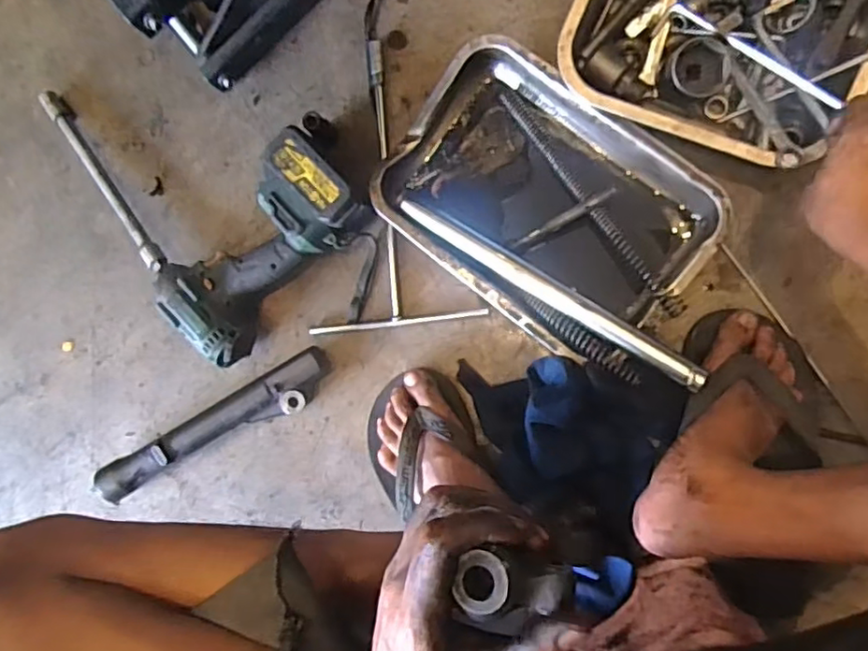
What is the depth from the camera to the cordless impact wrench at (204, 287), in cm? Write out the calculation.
Edge pixels: (56, 93), (211, 362)
Actual size across the view ≈ 33.3 cm
Size in the image = √((211 − 56)² + (362 − 93)²) = 310 px
Focal length ≈ 620 px
Depth = focal length × actual size ÷ size in the image = 620 × 33.3 ÷ 310 = 66.6 cm
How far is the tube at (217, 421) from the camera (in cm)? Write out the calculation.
Edge pixels: (101, 497), (330, 364)
Actual size across the view ≈ 28.8 cm
Size in the image = √((330 − 101)² + (497 − 364)²) = 265 px
Depth = focal length × actual size ÷ size in the image = 620 × 28.8 ÷ 265 = 67.4 cm
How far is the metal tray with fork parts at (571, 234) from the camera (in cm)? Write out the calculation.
Edge pixels: (386, 160), (703, 379)
Actual size across the view ≈ 37.6 cm
Size in the image = √((703 − 386)² + (379 − 160)²) = 385 px
Depth = focal length × actual size ÷ size in the image = 620 × 37.6 ÷ 385 = 60.6 cm
